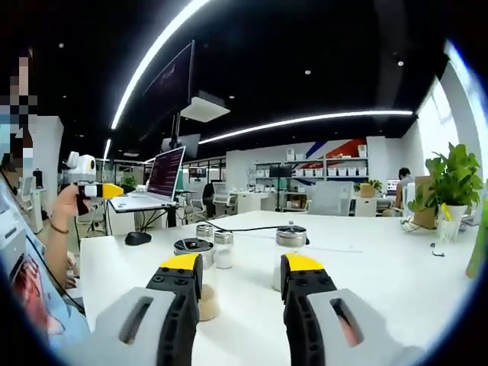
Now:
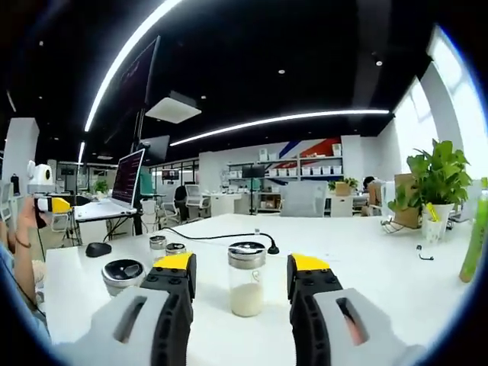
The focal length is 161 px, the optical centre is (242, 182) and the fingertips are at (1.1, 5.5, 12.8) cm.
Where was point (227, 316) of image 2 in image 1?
[269, 292]
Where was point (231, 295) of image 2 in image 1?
[274, 271]
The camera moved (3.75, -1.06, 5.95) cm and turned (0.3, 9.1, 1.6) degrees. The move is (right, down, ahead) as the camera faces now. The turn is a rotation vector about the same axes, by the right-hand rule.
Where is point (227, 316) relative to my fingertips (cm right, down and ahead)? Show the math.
Match in image 1: (269, 292)
Lens distortion: too large to triangulate
Depth by eye ≈ 19.2 cm
Right of the camera ≈ -2.4 cm
Down from the camera ≈ 21.4 cm
From the fingertips = (right, down, depth) - fingertips = (-2.4, 21.4, 19.2) - (1.1, 5.5, 12.8) = (-3.5, 15.9, 6.4) cm
Would closing now pinch that exact spot? no
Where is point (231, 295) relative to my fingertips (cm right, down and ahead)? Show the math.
Match in image 1: (274, 271)
Lens distortion: too large to triangulate
Depth by eye ≈ 21.0 cm
Right of the camera ≈ -1.7 cm
Down from the camera ≈ 17.9 cm
From the fingertips = (right, down, depth) - fingertips = (-1.7, 17.9, 21.0) - (1.1, 5.5, 12.8) = (-2.8, 12.4, 8.2) cm
Would closing now pinch that exact spot? no
